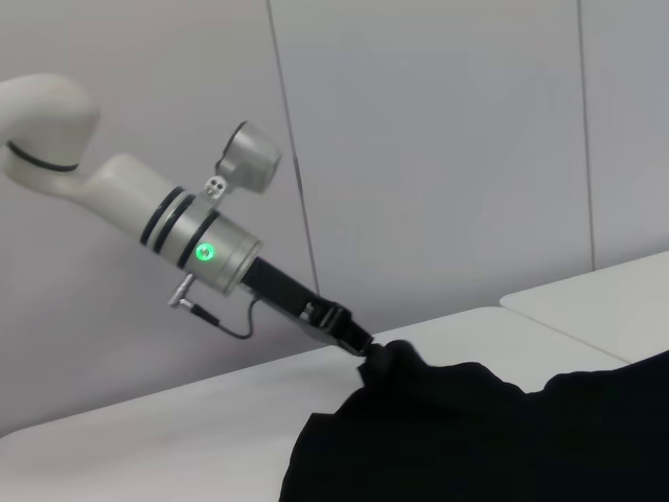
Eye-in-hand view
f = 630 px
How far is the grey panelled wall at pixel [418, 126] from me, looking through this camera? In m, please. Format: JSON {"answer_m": 0.765}
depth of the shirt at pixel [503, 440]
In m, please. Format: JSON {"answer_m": 0.471}
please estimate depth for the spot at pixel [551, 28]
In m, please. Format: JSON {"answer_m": 0.782}
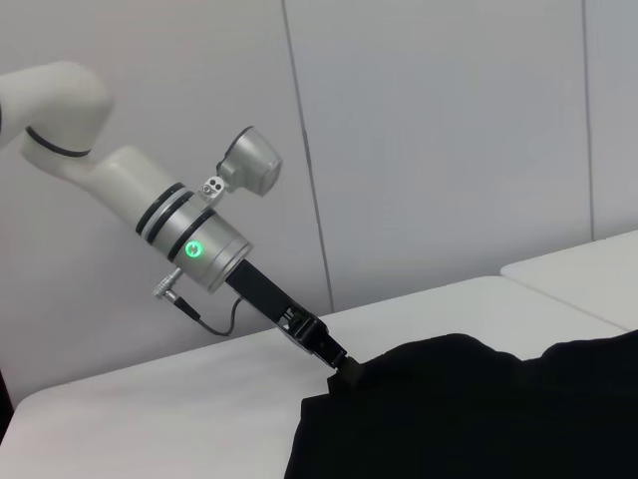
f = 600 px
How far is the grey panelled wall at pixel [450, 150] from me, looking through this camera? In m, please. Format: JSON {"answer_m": 0.779}
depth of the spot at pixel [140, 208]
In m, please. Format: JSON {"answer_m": 0.450}
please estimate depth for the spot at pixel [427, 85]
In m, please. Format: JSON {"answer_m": 0.751}
